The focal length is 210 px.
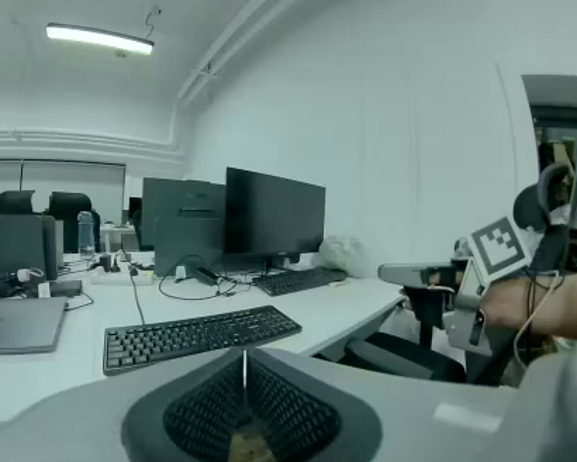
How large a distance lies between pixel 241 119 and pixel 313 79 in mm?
1041

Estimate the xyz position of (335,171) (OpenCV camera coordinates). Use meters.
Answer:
(0.323, -0.403, 1.440)

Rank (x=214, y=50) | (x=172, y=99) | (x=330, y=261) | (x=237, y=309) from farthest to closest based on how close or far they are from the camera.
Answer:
(x=172, y=99)
(x=214, y=50)
(x=330, y=261)
(x=237, y=309)

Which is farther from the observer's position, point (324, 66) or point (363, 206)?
point (324, 66)

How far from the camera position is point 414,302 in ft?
0.86

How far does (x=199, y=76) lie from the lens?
8.355ft

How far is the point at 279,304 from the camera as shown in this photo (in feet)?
2.21

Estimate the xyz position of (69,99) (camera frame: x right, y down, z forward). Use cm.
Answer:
(-294.6, -199.4, 176.5)

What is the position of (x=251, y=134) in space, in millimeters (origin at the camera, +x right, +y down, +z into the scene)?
(-367, -1030, 2139)

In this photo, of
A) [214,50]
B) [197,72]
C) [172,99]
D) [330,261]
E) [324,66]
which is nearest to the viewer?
[330,261]

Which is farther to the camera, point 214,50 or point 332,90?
point 214,50

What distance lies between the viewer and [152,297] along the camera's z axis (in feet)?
1.85

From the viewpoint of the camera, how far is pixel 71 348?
24.6 cm

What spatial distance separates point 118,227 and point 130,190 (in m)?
0.76

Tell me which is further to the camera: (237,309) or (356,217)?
(356,217)

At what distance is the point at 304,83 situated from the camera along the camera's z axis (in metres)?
1.65

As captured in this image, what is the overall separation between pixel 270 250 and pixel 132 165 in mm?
3314

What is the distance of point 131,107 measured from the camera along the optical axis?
2462mm

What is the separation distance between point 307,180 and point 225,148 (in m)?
1.42

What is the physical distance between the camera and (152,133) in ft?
9.19

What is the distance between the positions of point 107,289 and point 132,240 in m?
2.93

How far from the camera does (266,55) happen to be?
2.04 metres

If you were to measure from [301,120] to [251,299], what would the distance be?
152.2 cm
